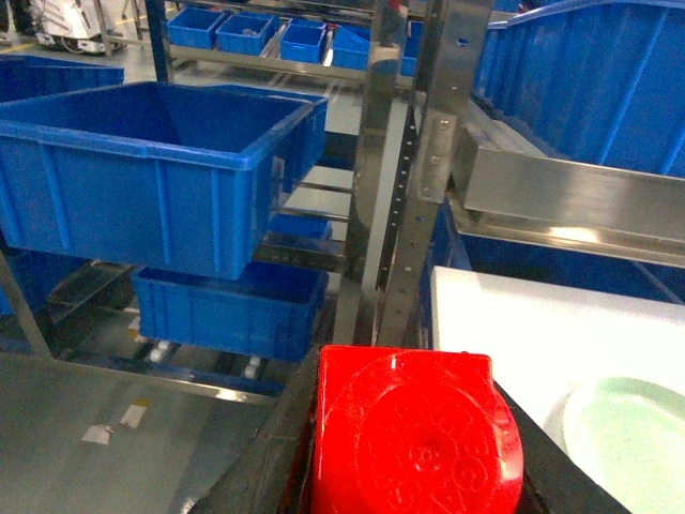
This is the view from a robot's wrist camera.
- The spot at pixel (282, 434) is how far from the green plate at (632, 440)?
- around 0.449 m
- Depth of the spot at pixel (351, 240) from the viewer?
- around 0.682 m
- quick q: the spot at pixel (450, 35) farther from cam than the green plate at (632, 440)?
- yes
- Say whether the small red one-stud block at (412, 433) is located less than 0.03 m from the camera that shot this.
- no
- If I drew a straight line from the spot at pixel (351, 240) to the small red one-stud block at (412, 433), how long would it be?
- around 0.620 m
- Has the spot at pixel (282, 434) got more than 0.1 m of space between it and the camera?
- no
- Is the spot at pixel (155, 335) less than 2 m from the camera?
- yes
- How much depth separates the spot at pixel (446, 478) from the spot at pixel (457, 75)?
- around 0.476 m
